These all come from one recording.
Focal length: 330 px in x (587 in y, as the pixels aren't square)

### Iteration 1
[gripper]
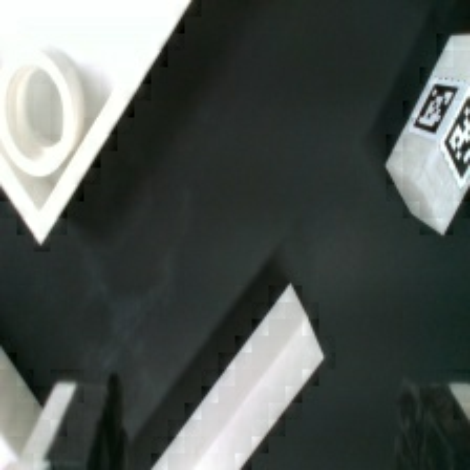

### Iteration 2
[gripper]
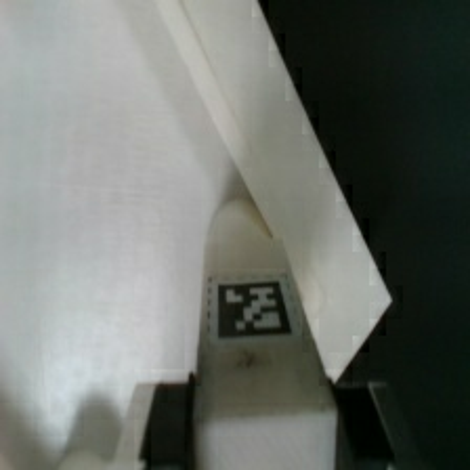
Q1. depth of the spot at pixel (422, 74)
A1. around 152 millimetres

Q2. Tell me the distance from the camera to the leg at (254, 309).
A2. around 90 millimetres

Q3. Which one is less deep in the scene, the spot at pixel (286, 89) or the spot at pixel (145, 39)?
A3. the spot at pixel (286, 89)

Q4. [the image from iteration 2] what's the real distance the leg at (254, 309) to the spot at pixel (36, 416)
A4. around 145 millimetres

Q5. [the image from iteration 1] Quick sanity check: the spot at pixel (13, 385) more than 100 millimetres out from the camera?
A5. yep

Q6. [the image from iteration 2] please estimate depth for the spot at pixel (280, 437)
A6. around 68 millimetres

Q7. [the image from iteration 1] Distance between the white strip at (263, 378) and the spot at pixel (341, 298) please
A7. around 73 millimetres

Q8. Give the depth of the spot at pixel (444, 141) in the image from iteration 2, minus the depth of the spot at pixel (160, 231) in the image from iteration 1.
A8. -43 millimetres

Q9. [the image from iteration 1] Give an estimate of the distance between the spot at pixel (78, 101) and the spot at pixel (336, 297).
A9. around 175 millimetres

